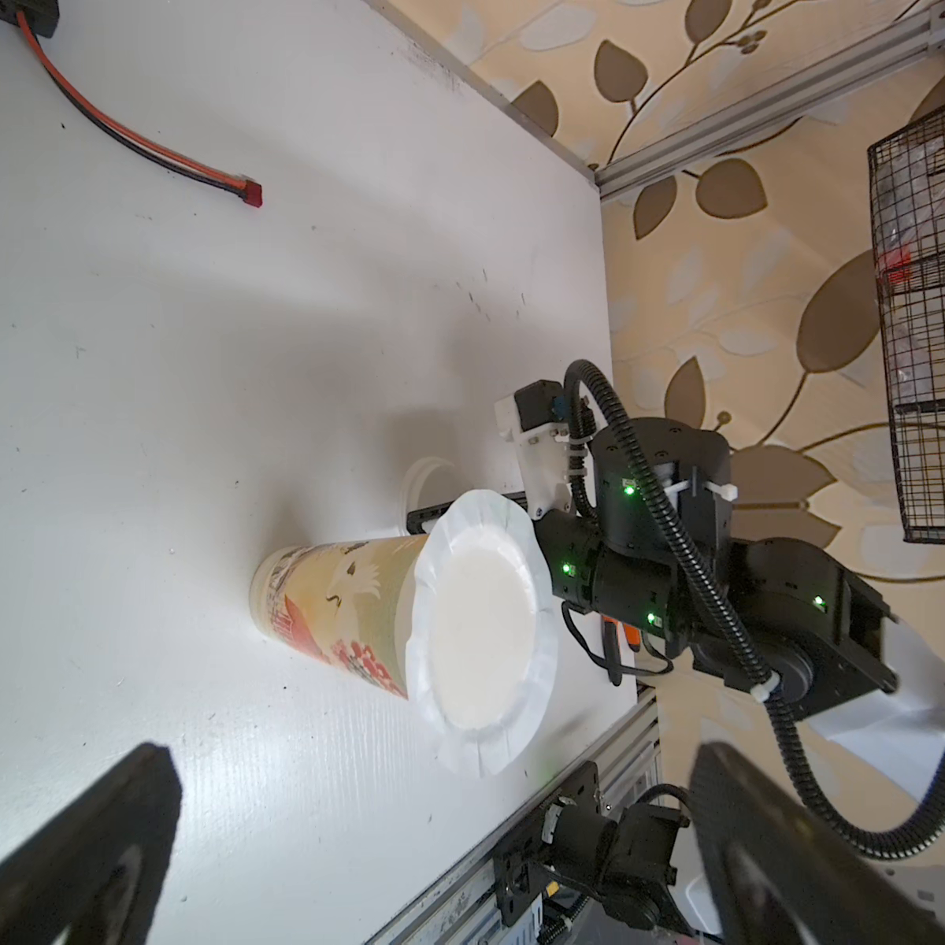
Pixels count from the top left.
The round translucent leak-proof paper at pixel (481,647): still ahead of the fingertips after they advance 50 mm in the direction they face? Return a boolean.
true
Please report the left/right offset of the round translucent leak-proof paper at pixel (481,647) from the gripper.
right 21 mm
